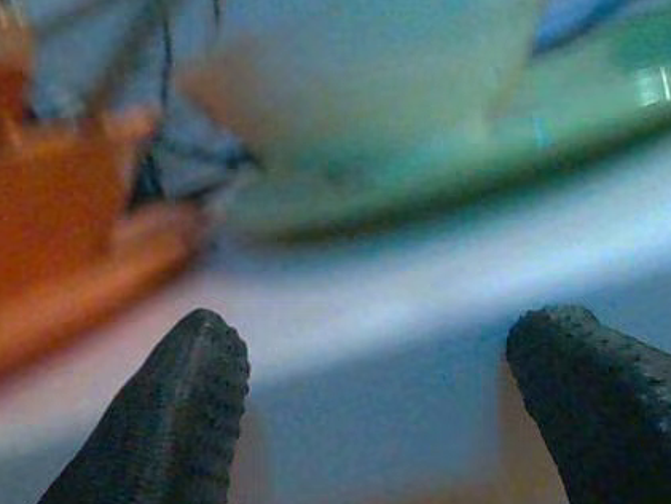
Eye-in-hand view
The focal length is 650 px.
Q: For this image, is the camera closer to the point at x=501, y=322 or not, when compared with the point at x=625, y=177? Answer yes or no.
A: yes
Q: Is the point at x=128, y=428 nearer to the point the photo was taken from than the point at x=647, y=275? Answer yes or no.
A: yes
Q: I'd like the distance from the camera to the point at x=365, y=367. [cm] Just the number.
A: 12.4
